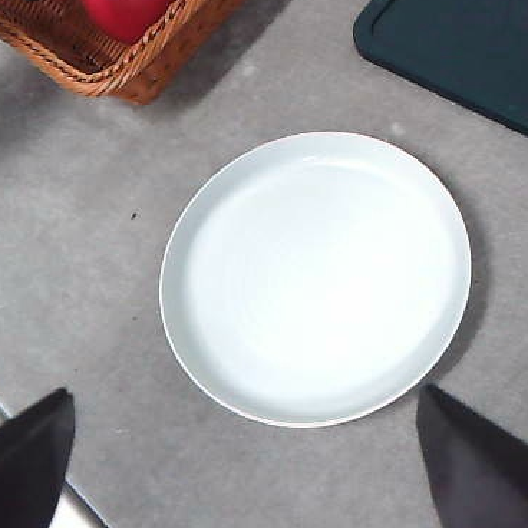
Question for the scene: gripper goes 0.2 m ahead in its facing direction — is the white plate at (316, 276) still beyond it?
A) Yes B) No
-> A
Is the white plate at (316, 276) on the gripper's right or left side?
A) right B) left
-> A
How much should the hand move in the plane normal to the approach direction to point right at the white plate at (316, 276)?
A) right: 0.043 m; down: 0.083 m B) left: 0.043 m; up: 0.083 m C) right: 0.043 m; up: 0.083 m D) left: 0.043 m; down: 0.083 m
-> A
